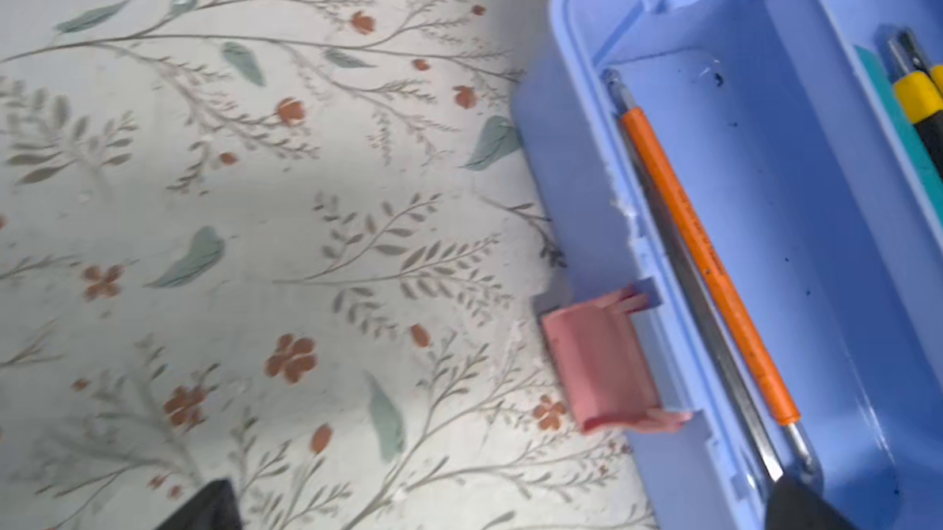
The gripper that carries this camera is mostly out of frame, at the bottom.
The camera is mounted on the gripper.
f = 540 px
### Along the approach direction, how far must the gripper still advance to reach the pink latch at (592,338)?
[A] 7.4 inches
[B] 4.2 inches
[B]

### The pink latch at (592,338): left or right of the hand?
[A] right
[B] left
[A]

### How far is the orange-sleeved hex key at (635,120) from the fingertips, broken down into sideways, up-down and forward-back?
[A] 2.8 inches left / 0.1 inches up / 7.8 inches forward
[B] 2.8 inches right / 0.1 inches up / 7.8 inches forward
[B]

